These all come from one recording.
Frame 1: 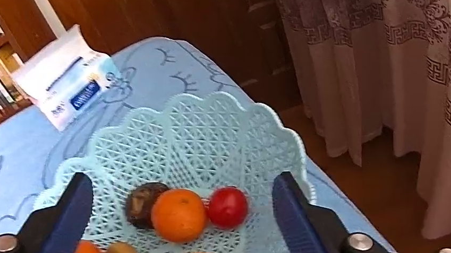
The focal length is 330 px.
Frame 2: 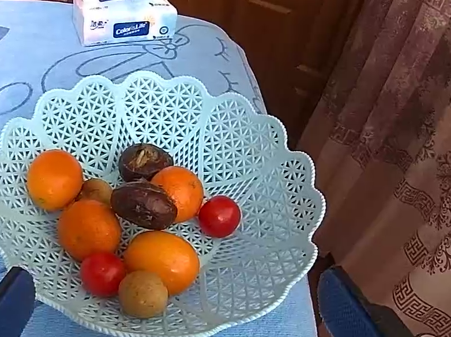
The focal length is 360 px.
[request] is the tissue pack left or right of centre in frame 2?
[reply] Left.
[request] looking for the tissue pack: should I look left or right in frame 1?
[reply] Left.
